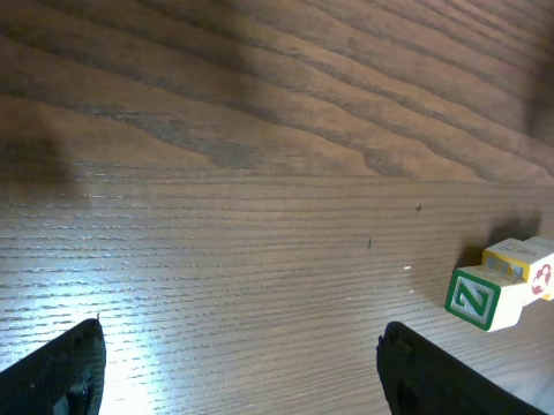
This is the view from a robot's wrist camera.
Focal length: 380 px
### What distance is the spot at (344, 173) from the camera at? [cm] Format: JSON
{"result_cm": 18.3}

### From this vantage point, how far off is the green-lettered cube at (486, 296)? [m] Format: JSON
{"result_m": 0.232}

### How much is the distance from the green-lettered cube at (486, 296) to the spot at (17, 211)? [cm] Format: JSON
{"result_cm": 24.3}

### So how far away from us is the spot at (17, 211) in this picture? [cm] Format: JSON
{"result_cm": 11.3}

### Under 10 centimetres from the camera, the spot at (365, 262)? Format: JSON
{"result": false}

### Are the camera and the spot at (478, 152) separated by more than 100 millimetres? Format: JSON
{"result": true}

